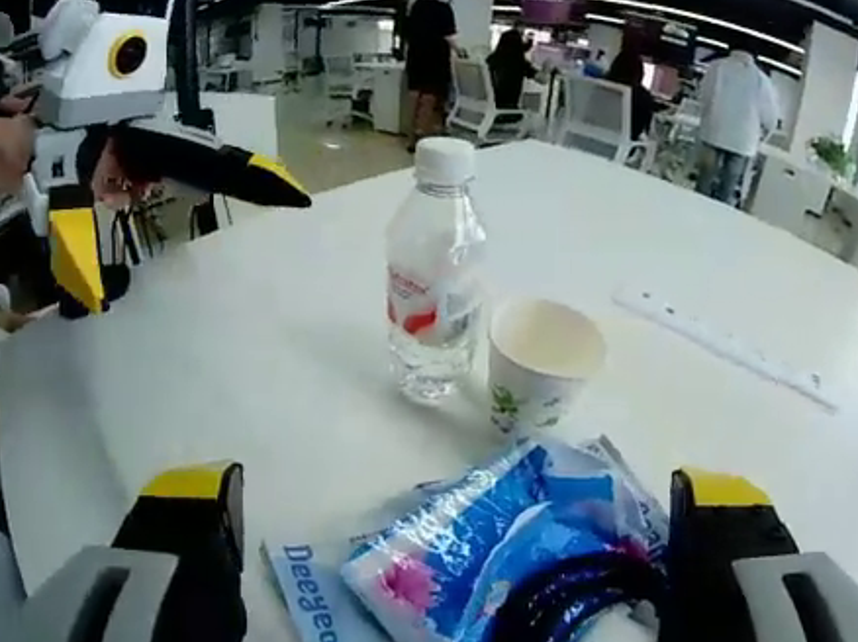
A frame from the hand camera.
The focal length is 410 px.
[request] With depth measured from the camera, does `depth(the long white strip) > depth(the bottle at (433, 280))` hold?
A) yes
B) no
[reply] A
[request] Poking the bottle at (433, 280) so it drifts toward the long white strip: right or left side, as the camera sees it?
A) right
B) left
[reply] B
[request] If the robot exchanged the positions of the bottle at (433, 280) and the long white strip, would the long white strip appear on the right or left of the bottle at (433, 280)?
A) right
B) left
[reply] B
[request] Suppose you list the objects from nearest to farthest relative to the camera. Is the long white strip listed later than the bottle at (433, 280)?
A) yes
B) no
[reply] A
